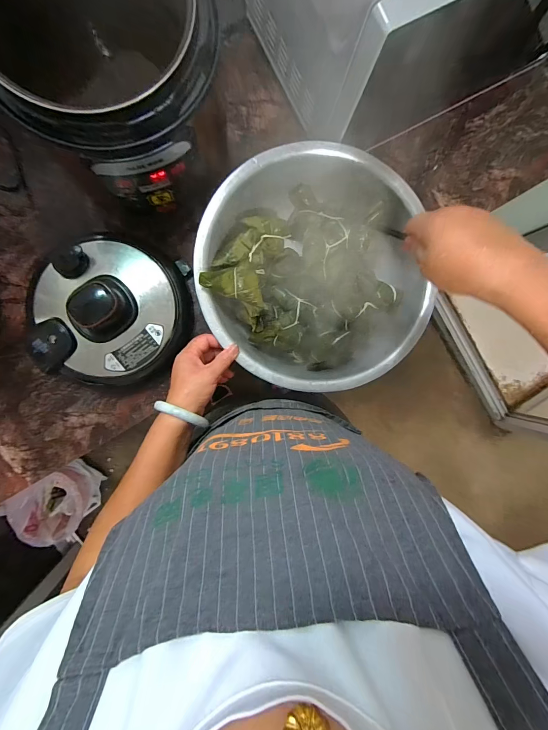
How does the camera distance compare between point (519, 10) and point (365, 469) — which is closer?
point (365, 469)

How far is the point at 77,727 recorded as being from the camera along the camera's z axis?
0.527 ft

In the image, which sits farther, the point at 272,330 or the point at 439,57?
the point at 439,57

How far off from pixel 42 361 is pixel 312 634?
1.820ft

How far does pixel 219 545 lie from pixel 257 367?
27.3 centimetres

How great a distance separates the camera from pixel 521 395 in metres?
1.351

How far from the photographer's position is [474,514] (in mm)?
1505

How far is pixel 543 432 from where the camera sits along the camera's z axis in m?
1.216

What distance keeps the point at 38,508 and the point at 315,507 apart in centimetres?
137.8

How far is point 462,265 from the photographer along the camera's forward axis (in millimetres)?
274

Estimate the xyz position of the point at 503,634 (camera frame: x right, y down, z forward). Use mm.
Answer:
(120, 140, 168)

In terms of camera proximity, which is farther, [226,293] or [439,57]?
[439,57]

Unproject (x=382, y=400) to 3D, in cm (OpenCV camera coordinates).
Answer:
(48.7, 16.0, 144.7)

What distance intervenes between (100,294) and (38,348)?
0.417 ft

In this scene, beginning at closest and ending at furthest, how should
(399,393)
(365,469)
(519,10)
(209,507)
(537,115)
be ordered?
(209,507), (365,469), (519,10), (537,115), (399,393)

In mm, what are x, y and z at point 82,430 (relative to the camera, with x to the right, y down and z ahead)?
(-331, 113, 559)

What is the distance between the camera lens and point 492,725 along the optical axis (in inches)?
5.68

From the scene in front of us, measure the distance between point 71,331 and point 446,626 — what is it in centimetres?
56.1

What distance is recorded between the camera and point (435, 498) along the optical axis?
25.1 centimetres

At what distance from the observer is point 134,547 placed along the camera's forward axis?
24.0 cm

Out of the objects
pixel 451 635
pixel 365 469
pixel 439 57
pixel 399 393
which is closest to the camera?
pixel 451 635

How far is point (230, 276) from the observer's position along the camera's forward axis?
0.462 meters

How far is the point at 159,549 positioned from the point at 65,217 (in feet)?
1.905
